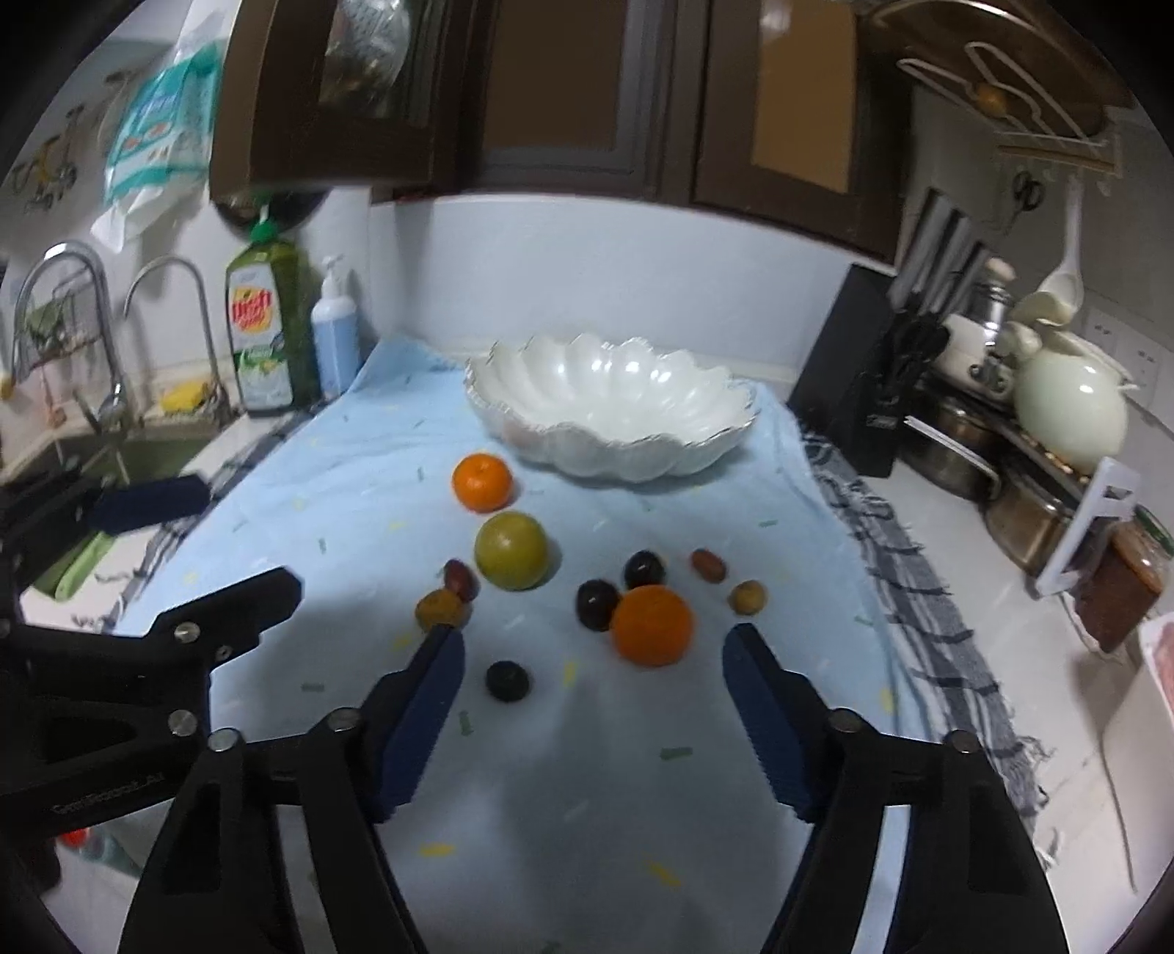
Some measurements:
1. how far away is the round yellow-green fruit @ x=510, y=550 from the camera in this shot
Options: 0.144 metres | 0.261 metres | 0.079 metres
0.261 metres
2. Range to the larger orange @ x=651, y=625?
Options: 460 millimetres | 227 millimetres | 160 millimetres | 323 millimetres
227 millimetres
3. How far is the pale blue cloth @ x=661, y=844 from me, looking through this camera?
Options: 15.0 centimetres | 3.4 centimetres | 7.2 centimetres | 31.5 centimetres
15.0 centimetres
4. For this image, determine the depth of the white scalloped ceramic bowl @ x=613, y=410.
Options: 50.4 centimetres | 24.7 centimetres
50.4 centimetres
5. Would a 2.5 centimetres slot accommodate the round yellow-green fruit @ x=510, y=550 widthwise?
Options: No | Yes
No
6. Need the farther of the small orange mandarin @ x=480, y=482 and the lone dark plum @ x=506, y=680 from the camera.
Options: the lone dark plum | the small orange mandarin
the small orange mandarin
